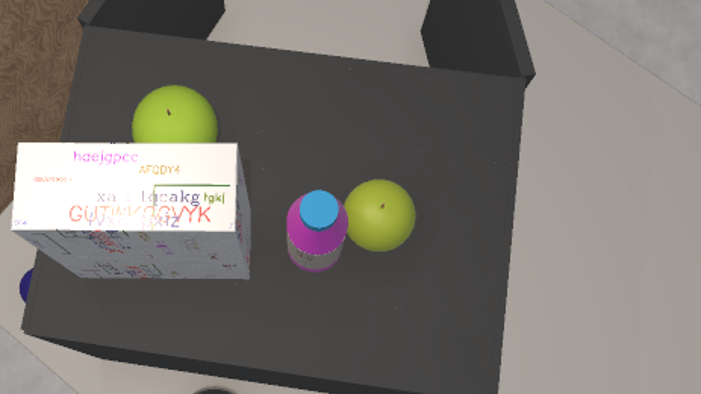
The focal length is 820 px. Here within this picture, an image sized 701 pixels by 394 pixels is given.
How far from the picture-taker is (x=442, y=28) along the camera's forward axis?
1.073 metres

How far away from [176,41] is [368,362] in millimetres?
365

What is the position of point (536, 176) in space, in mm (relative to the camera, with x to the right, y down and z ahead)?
(247, -26, 1148)

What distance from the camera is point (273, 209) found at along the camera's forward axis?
2.545 feet

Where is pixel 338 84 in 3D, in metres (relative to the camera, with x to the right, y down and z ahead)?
(-0.013, -0.109, 0.814)

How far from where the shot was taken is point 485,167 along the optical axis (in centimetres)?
80.1

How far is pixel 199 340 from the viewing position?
738 millimetres

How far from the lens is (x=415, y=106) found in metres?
0.813

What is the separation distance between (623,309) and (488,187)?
41.3cm

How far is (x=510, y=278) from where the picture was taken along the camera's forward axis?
1108 mm

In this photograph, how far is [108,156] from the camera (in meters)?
0.574

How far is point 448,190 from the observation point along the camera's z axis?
31.20 inches
